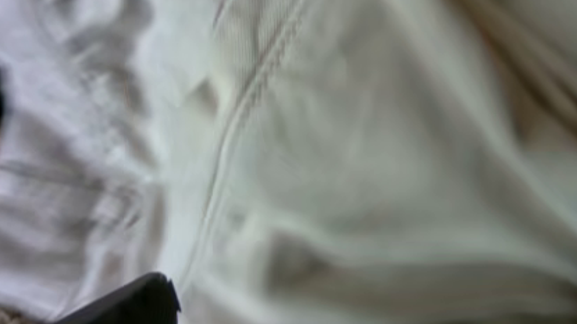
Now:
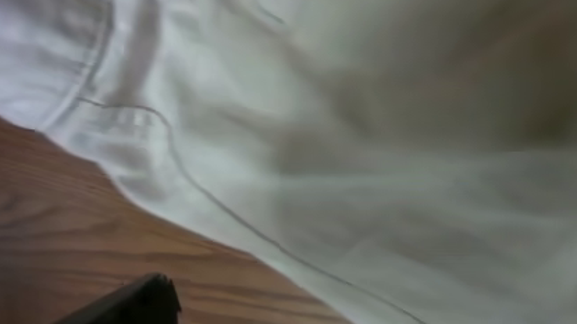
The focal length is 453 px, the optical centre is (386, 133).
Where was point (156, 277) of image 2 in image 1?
on the gripper
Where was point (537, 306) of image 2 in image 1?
out of view
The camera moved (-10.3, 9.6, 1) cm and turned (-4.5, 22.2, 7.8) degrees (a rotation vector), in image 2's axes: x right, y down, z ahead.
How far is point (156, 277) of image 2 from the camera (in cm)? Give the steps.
Same point in image 1: it moves with the camera, so can't triangulate
Estimated depth ≈ 8.9 cm
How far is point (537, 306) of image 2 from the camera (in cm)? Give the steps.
Same point in image 1: out of view, so can't triangulate
Estimated depth ≈ 20.5 cm
